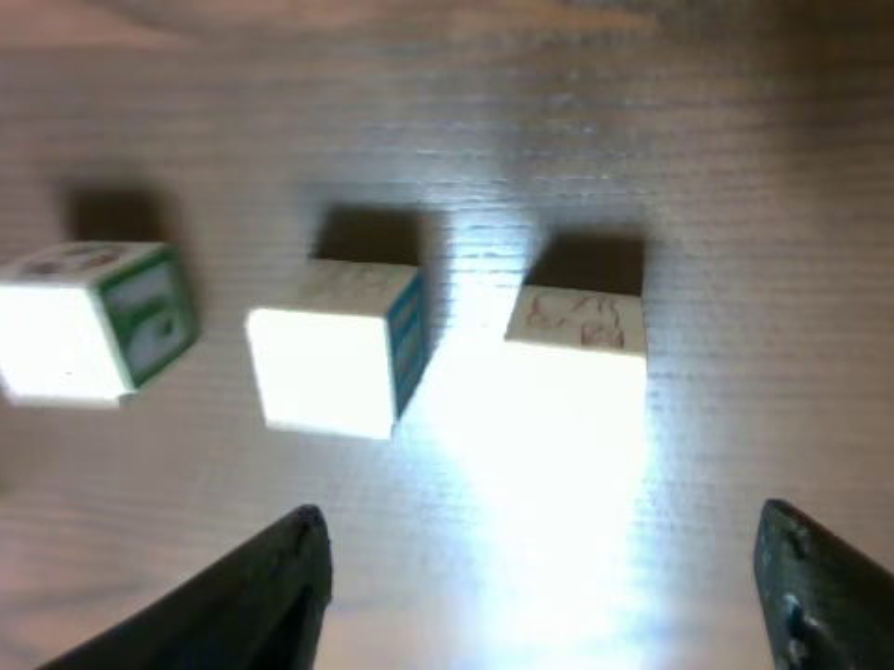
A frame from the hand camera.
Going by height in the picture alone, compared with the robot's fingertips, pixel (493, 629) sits lower.
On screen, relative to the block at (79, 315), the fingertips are lower.
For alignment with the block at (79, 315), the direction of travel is left.
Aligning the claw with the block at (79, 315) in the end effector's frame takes 9.8cm left and 2.1cm up.
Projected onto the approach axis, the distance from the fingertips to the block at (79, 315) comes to 4.7cm.
